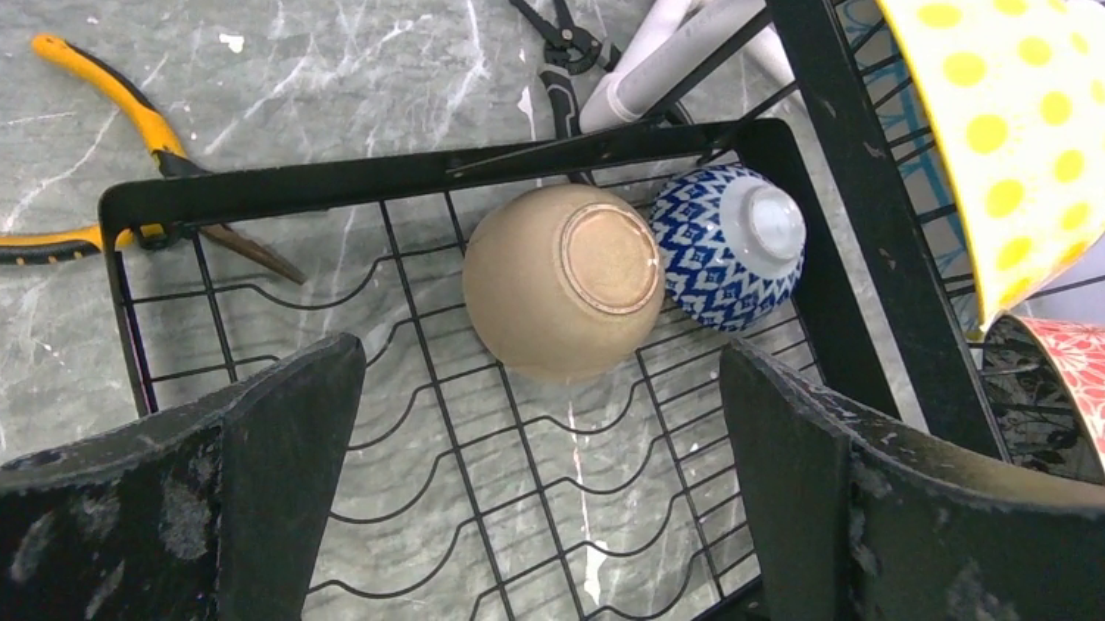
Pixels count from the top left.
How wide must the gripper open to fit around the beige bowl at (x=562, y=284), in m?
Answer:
I'd say 0.106 metres.
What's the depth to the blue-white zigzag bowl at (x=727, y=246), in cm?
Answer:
It's 38.8 centimetres away.
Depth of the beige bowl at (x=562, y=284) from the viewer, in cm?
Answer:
Estimated at 30.7 centimetres.
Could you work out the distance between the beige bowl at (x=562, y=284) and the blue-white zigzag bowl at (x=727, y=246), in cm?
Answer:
Roughly 13.1 centimetres in a straight line.
